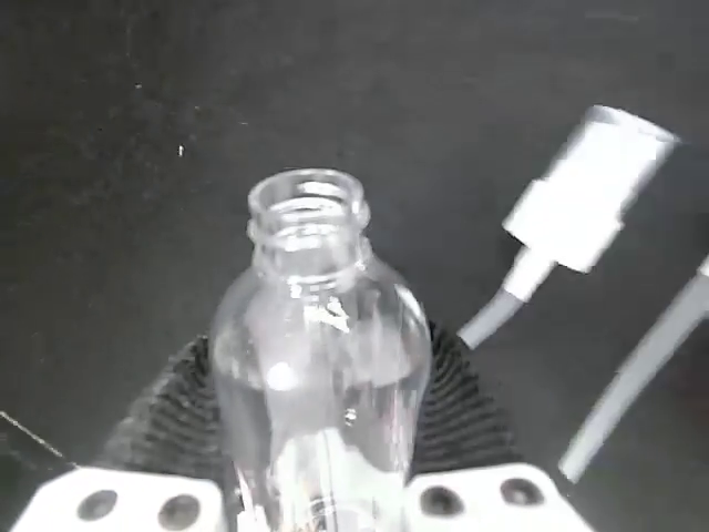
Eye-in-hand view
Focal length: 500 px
I need to know if the point at (496, 215) is closer than 300 mm to the camera. -> yes
I need to know if the point at (643, 473) is closer than 470 mm to the camera. -> yes
I need to know if the point at (387, 29) is closer than 200 mm to the camera. -> yes
I need to know if the point at (151, 74) is closer than 74 mm to the camera. -> no
I need to know if the point at (489, 85) is closer than 70 mm to the camera. -> no
I need to know if the point at (113, 403) is closer than 90 mm to the camera. -> no
So how far is the point at (643, 473) from the point at (113, 403), in millimetres? Reply in plain English. -> The point at (113, 403) lies at a distance from the point at (643, 473) of about 207 mm.
